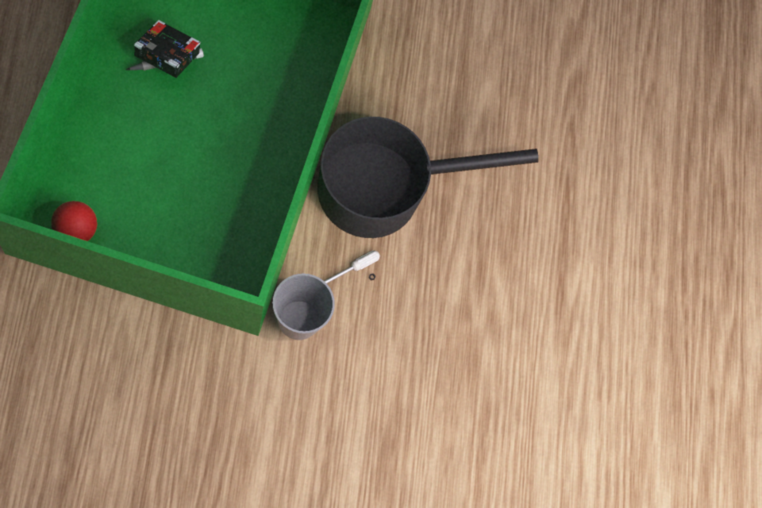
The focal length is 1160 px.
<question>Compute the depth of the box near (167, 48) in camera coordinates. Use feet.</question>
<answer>6 ft</answer>
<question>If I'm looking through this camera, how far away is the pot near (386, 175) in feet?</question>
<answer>6 ft</answer>
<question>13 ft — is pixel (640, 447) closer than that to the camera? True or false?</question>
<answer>true</answer>
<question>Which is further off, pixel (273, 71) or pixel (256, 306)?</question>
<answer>pixel (273, 71)</answer>
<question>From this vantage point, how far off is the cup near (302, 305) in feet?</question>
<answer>6 ft</answer>
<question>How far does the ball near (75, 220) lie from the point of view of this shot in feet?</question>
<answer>6 ft</answer>
